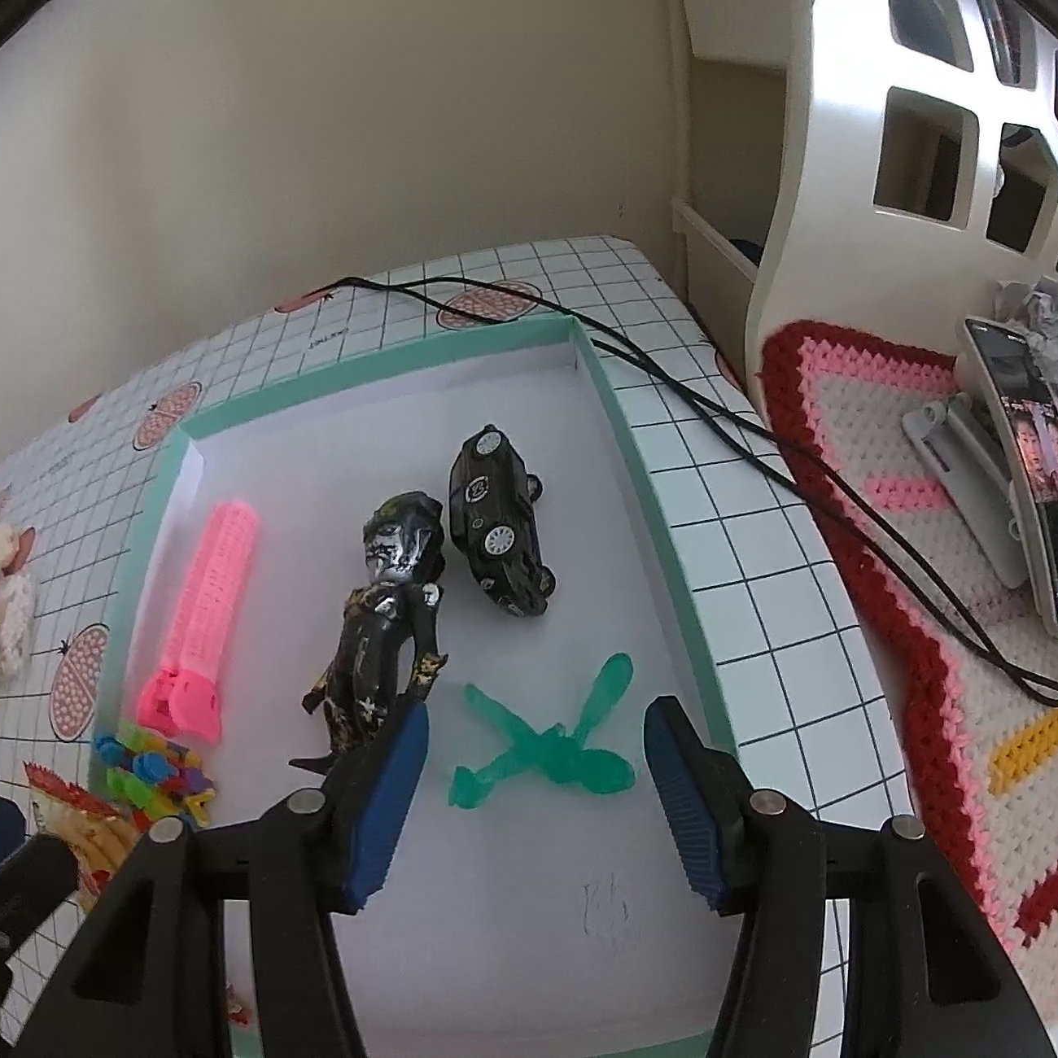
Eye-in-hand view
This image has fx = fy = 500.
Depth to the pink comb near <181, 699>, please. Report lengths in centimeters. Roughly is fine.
15
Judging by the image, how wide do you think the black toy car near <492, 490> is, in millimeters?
29
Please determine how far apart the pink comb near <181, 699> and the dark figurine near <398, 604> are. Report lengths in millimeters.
93
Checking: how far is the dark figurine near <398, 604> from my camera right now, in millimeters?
151
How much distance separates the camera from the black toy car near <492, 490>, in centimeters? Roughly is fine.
17
